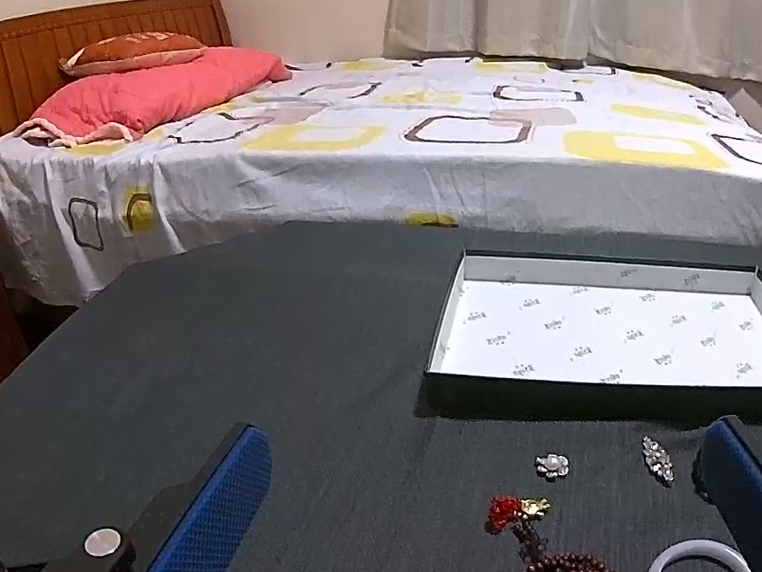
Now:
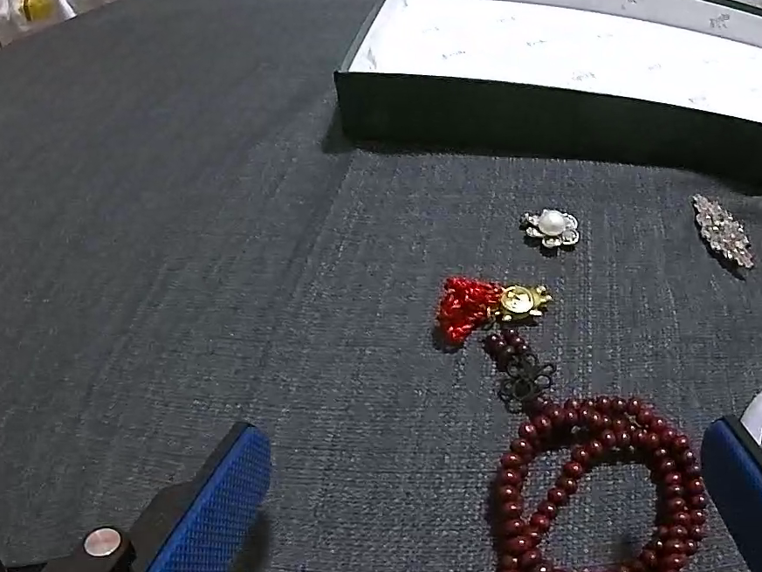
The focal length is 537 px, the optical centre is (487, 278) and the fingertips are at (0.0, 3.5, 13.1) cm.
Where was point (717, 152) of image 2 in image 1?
[663, 408]
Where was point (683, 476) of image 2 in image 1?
out of view
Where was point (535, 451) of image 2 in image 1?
out of view
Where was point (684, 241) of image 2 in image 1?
[634, 466]
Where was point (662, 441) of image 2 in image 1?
out of view
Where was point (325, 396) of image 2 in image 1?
[426, 553]
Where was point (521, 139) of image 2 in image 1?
[537, 410]
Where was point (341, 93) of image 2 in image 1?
[426, 380]
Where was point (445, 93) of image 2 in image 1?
[492, 387]
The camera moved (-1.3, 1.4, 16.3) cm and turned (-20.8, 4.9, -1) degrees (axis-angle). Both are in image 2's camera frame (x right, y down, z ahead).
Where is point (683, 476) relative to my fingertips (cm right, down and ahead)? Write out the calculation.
In image 1: out of view, so can't triangulate
Depth ≈ 13.9 cm
Right of the camera ≈ 5.6 cm
Down from the camera ≈ 5.7 cm
From the fingertips = (right, down, depth) - fingertips = (5.6, 5.7, 13.9) - (0.0, 3.5, 13.1) = (5.6, 2.2, 0.8) cm
If I closed now, would that point be between the fingertips? no
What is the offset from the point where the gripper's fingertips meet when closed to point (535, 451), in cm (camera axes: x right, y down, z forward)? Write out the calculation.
In image 1: out of view, so can't triangulate
Depth ≈ 14.7 cm
Right of the camera ≈ 1.4 cm
Down from the camera ≈ 4.9 cm
From the fingertips = (right, down, depth) - fingertips = (1.4, 4.9, 14.7) - (0.0, 3.5, 13.1) = (1.4, 1.4, 1.6) cm
If I closed now, would that point be between the fingertips? no
